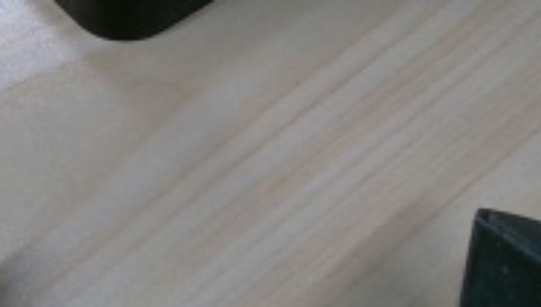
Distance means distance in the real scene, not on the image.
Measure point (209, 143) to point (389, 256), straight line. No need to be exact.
4 cm

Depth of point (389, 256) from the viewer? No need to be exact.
11 cm

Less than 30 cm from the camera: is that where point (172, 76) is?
yep

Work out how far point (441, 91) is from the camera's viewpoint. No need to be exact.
14 cm

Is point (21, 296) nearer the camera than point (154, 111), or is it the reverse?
point (21, 296)

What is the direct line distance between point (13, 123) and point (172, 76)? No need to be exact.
3 cm

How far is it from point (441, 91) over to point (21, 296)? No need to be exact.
9 cm

